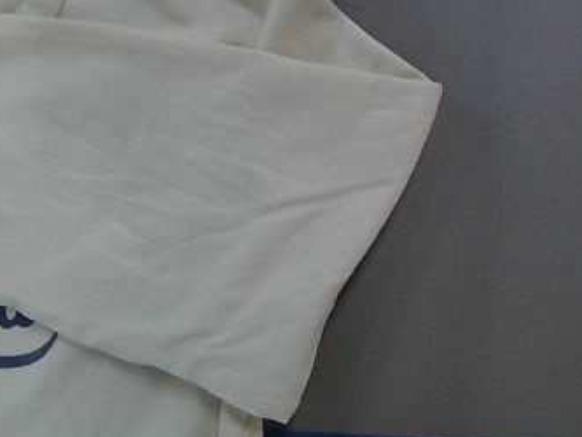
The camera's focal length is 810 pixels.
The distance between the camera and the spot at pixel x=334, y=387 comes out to 33.7 cm.
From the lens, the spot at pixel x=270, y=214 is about 33.8 cm away.
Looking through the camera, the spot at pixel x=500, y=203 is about 33.7 cm away.
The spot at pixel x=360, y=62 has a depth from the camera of 34.9 cm.
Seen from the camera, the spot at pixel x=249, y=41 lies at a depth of 35.5 cm.
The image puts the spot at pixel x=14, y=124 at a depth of 36.8 cm.
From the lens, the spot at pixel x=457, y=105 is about 34.4 cm away.
